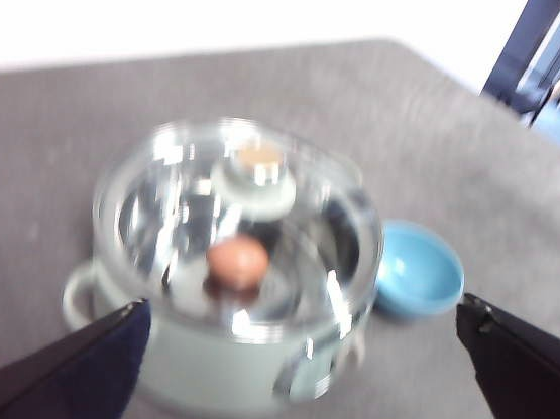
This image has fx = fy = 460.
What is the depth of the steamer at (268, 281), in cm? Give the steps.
Physical size ≈ 22.3 cm
Endpoints: (93, 228), (370, 312)
Size in the image = √((370 − 93)² + (312 − 228)²) = 289 px
Depth = focal length × physical size / size in the image = 460 × 22.3 / 289 = 35.5 cm
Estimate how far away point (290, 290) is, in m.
0.491
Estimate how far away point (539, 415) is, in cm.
9.7
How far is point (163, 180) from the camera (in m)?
0.416
